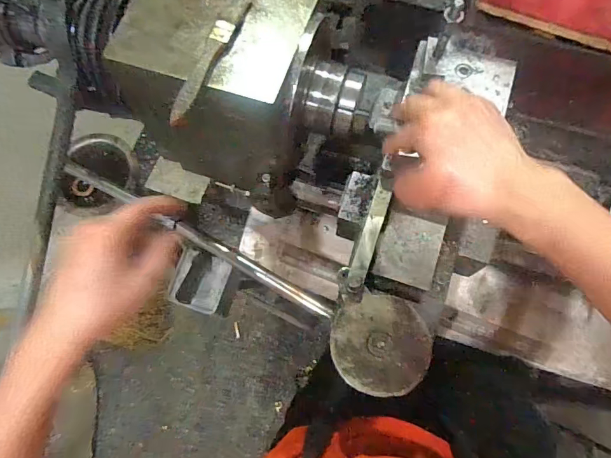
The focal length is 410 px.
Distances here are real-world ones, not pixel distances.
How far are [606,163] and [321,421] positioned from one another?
2.039 feet

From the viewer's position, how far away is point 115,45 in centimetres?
38.6

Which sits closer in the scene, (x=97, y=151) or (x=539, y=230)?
(x=539, y=230)

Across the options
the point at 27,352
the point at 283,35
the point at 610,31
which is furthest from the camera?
the point at 610,31

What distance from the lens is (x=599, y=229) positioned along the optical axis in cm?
27.1

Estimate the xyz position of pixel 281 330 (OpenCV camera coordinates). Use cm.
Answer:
(-7.9, 32.4, 128.6)

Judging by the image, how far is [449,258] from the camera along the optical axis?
476 millimetres

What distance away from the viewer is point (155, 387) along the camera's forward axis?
4.014ft

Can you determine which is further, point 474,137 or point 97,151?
point 97,151

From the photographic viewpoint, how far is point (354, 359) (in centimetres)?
41.5

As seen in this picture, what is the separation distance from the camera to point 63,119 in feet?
1.492

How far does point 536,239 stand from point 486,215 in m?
0.036

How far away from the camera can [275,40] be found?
0.397m

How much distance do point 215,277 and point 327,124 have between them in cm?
34.1

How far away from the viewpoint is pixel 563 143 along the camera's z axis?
2.317ft

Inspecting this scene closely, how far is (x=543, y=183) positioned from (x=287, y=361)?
3.601 feet

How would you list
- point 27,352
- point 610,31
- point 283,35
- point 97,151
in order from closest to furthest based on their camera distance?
point 27,352 → point 283,35 → point 610,31 → point 97,151

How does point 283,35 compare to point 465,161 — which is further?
point 283,35

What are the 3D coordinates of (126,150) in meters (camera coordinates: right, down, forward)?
(-0.284, -0.121, 0.648)

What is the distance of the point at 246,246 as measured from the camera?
0.638m

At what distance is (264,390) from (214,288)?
0.697m

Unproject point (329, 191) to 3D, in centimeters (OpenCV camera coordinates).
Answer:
(2.8, -4.5, 51.7)

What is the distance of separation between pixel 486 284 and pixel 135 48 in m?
0.513
